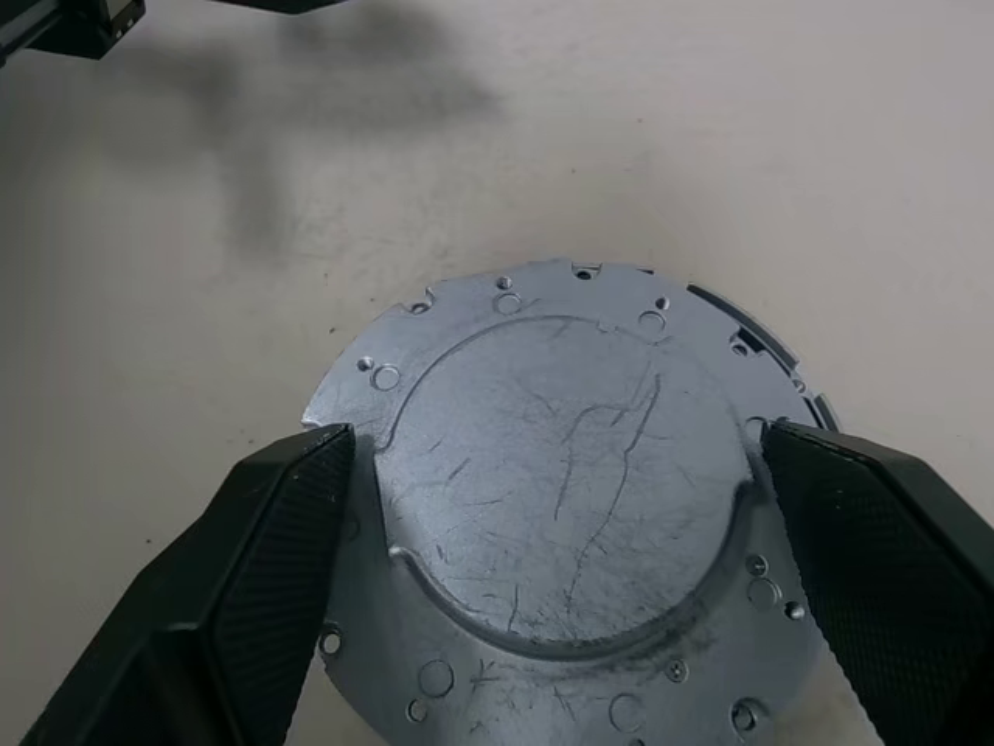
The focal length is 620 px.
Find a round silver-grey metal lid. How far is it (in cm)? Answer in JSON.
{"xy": [564, 571], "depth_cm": 8.9}
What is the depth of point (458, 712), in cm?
8.3
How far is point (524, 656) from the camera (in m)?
0.085
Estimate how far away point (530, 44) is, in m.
0.183
